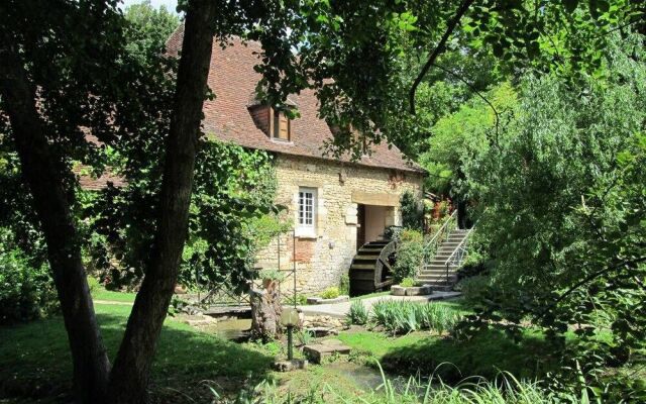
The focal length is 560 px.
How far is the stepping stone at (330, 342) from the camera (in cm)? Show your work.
Edge pixels: (321, 341), (342, 341)
Physical size ~ 34.4 cm
Apparent size = 342 - 321 = 21 px
Distance = focal length * physical size / apparent size = 560 * 34.4 / 21 = 917.3 cm
